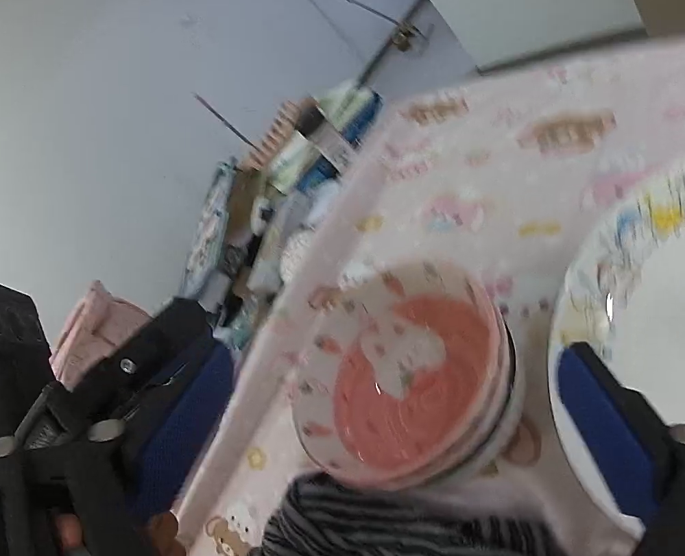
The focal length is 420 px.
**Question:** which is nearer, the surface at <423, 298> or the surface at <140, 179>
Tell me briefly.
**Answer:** The surface at <423, 298> is closer.

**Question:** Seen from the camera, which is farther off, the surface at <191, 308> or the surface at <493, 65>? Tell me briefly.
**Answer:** Farther: the surface at <493, 65>

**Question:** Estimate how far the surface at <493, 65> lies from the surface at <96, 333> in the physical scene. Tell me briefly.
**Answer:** Estimated: 78.6 inches.

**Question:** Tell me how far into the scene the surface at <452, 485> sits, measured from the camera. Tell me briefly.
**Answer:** It's roughly 8.9 inches from the lens.

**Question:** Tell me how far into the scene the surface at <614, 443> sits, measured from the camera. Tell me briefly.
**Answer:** About 2.8 inches.

